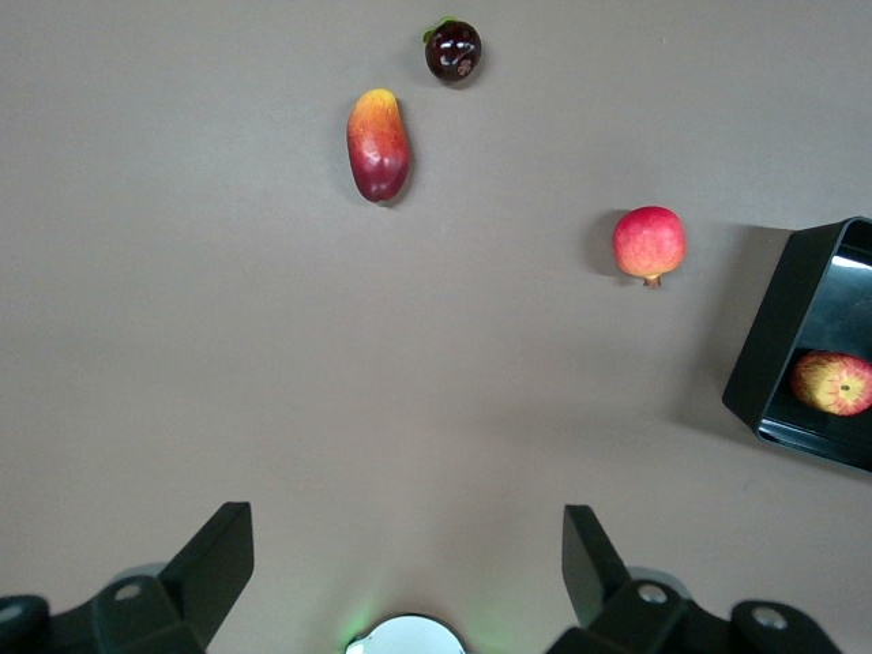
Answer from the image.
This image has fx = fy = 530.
The width of the mango is 68 mm.
The small dark fruit lies at roughly 555 mm from the camera.
From one end to the other, the mango is roughly 119 mm.
The estimated depth of the box from the camera is 542 mm.
